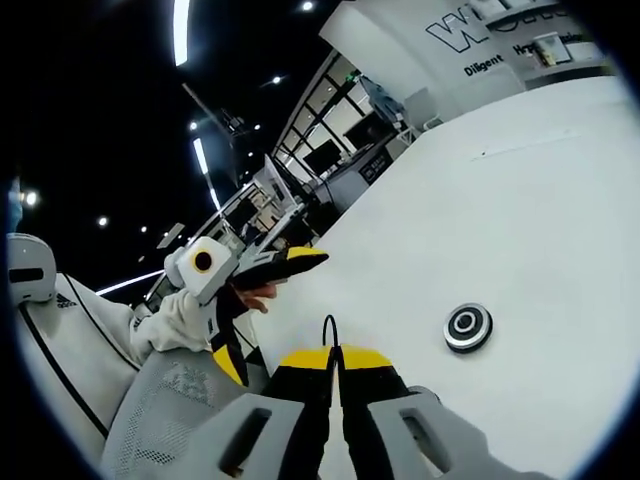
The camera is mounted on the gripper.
| farther target (point (376,145), point (277,356)) | Point (376,145). |
| nearer to lens (point (333,66) / point (399,387)) | Point (399,387). |
| depth to point (504,178) | 0.242 m. |
| closer: point (452,107) or point (466,140) | Point (466,140). |
| line length point (452,107) to point (504,178) | 2.063 m. |
| est. distance point (376,145) to point (399,387) | 2.414 m. |
| point (333,66)–point (277,356) distance | 4.025 m. |
